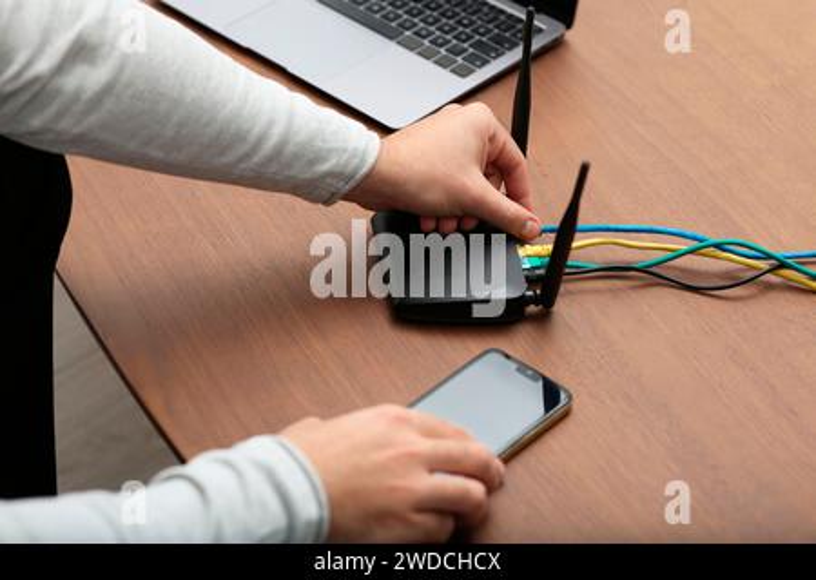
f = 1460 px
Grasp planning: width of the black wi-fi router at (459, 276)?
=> 0.16 metres.
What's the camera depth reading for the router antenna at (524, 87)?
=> 1.24 metres.
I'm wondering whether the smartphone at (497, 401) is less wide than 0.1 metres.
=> Yep.
